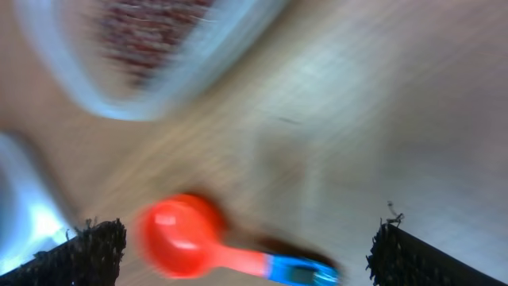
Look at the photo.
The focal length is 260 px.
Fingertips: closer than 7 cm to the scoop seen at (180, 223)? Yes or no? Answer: no
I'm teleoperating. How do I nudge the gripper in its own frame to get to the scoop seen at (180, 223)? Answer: left 5.8 cm, down 7.6 cm, forward 9.0 cm
